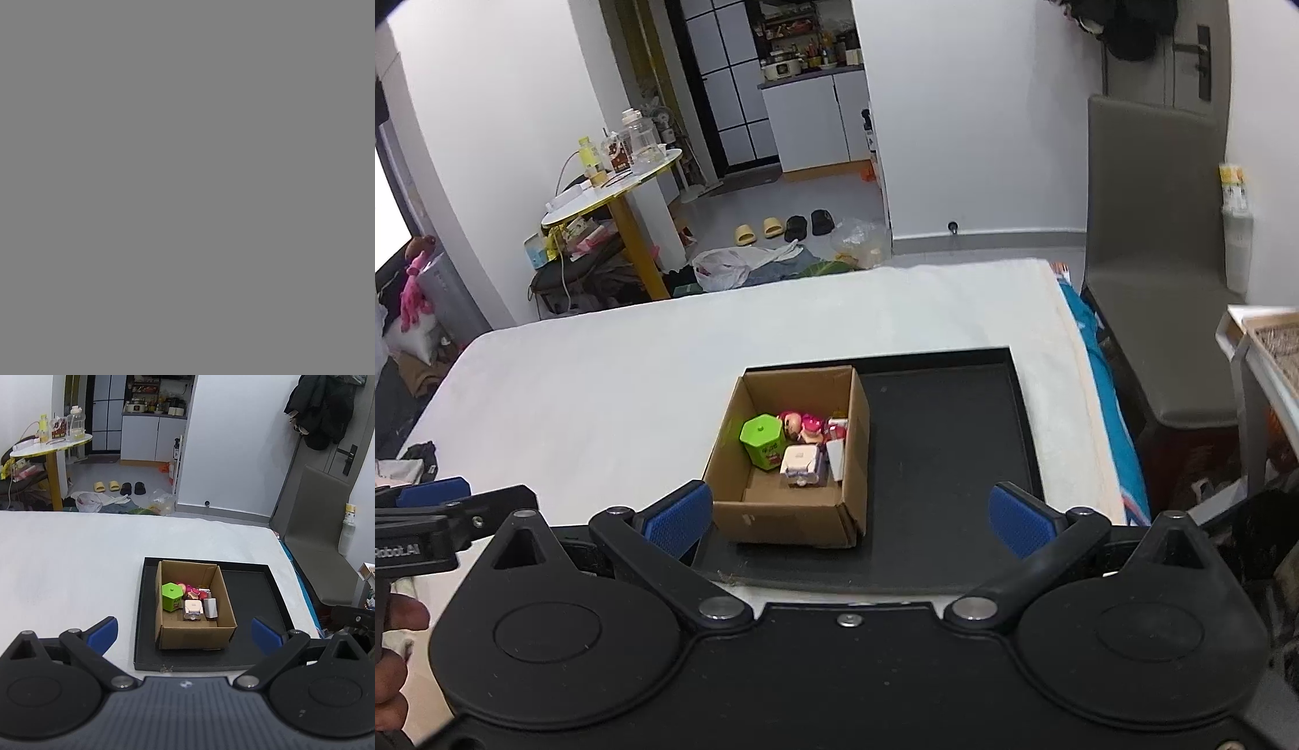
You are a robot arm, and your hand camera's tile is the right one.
Operator: In this picture, how far from the camera is the brown cardboard box at (778, 522)?
Robot: Its depth is about 39.8 centimeters.
Operator: How far does the camera sit from the small white-and-pink box at (800, 461)?
Robot: It's roughly 47.7 centimeters from the lens.
Operator: Distance, the small white-and-pink box at (800, 461) to pixel (1062, 575)?
Robot: Roughly 42.6 centimeters.
Operator: Depth to the grey chair at (1154, 259), please.
Robot: 72.1 centimeters.
Operator: The green hexagonal container at (762, 440) — depth?
Robot: 49.2 centimeters or so.
